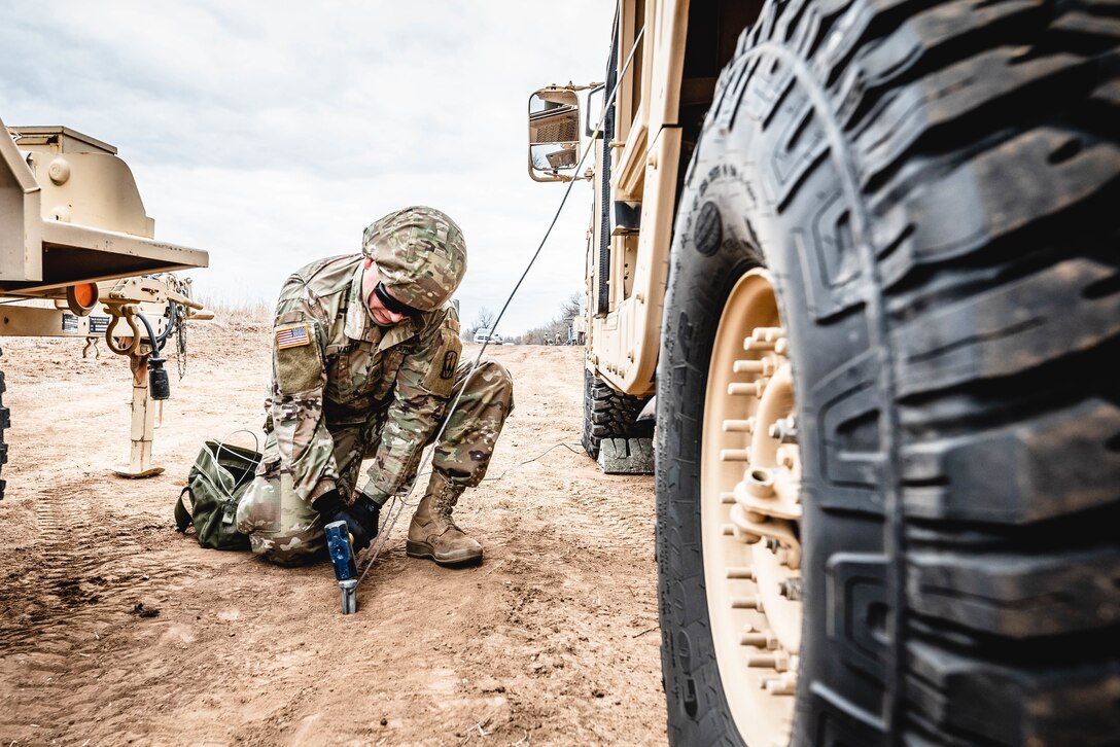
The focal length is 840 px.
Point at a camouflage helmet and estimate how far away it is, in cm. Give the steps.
Location: (418, 255)
Edges: (384, 217), (450, 294)
Span in pixels = sqrt((450 - 384)^2 + (294 - 217)^2) = 101 px
True span ≈ 27.6 cm
Distance from the camera = focal length * true span / span in pixels = 840 * 27.6 / 101 = 229.5 cm
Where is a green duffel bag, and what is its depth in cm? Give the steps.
Location: (216, 495)
Edges: (205, 546), (228, 443)
Span in pixels = sqrt((228 - 205)^2 + (546 - 443)^2) = 106 px
True span ≈ 32.2 cm
Distance from the camera = focal length * true span / span in pixels = 840 * 32.2 / 106 = 255.2 cm
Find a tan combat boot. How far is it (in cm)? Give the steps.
Location: (441, 528)
Edges: (431, 476), (449, 565)
Span in pixels = sqrt((449 - 431)^2 + (565 - 476)^2) = 91 px
True span ≈ 26.2 cm
Distance from the camera = focal length * true span / span in pixels = 840 * 26.2 / 91 = 241.8 cm
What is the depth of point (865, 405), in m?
0.81
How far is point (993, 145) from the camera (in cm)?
77.5
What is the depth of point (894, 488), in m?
0.79
